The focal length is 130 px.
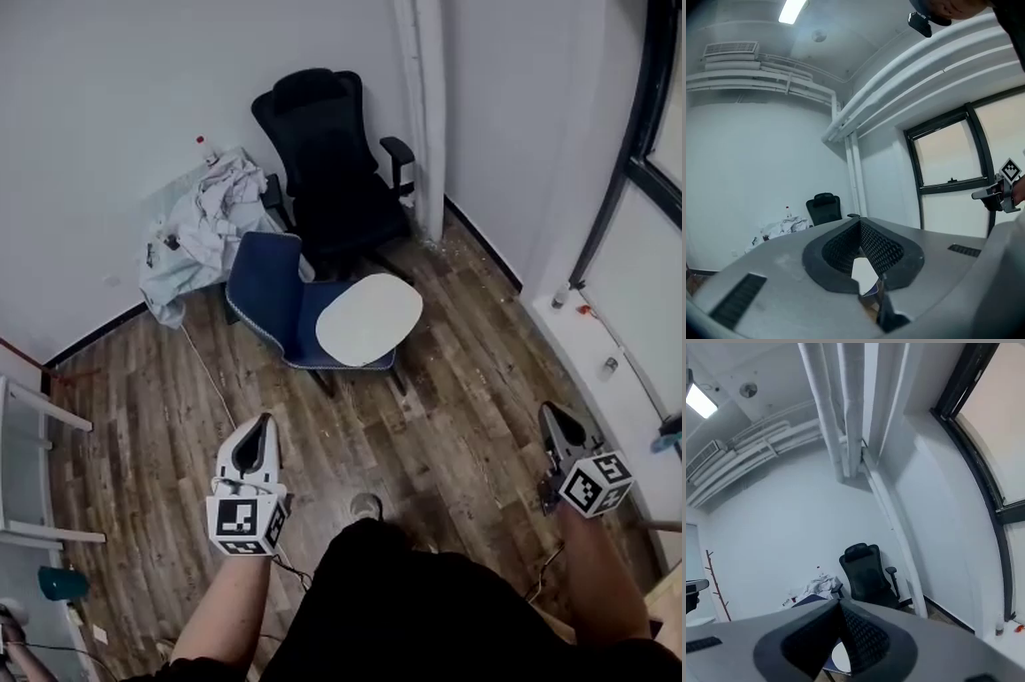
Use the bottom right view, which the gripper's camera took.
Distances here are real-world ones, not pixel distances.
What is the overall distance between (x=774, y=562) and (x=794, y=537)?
0.460 m

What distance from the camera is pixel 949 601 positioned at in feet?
3.137

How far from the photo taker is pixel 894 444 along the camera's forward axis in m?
1.170

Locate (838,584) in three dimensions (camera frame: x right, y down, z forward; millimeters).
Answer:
(-160, 722, 1201)

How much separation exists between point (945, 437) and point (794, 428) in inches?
65.25

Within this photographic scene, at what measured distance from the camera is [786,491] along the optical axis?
1.837 metres

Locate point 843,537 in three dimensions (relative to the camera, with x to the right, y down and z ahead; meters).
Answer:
(-0.159, 0.320, 1.700)

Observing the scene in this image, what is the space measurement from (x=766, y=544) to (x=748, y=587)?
78.6cm

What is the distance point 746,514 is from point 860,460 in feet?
6.162

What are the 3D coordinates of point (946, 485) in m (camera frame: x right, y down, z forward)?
(0.558, -0.175, 0.754)

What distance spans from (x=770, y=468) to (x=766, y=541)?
1.196 meters

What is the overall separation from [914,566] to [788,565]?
155.6 cm

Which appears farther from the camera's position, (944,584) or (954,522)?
(944,584)

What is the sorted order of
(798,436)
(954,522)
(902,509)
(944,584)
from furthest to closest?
(798,436)
(902,509)
(944,584)
(954,522)

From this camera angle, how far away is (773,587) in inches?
59.01

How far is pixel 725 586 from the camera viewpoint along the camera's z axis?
1.435 metres

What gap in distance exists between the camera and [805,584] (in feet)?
5.039

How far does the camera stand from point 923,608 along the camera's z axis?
1095mm

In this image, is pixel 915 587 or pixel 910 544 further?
pixel 910 544

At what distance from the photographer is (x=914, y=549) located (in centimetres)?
152.0

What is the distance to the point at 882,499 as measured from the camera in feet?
4.436

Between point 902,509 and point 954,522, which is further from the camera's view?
point 902,509

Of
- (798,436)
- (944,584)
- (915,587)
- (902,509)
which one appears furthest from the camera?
(798,436)
